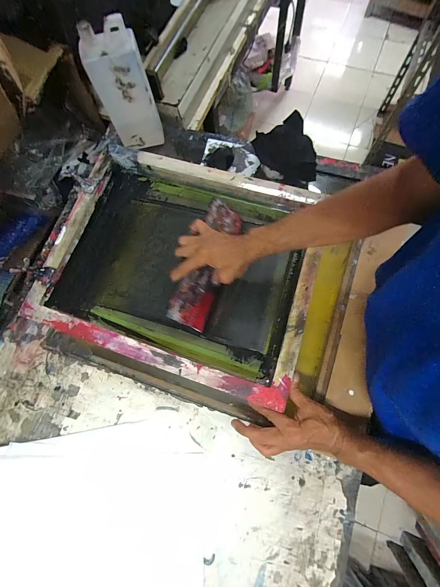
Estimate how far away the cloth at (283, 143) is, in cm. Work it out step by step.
Edges: (287, 116), (314, 181)
True size ≈ 14.8 cm
Size in pixels = √((314 - 287)² + (181 - 116)²) = 70 px
Focal length ≈ 260 px
Distance = focal length · true size / size in pixels = 260 · 14.8 / 70 = 55.0 cm
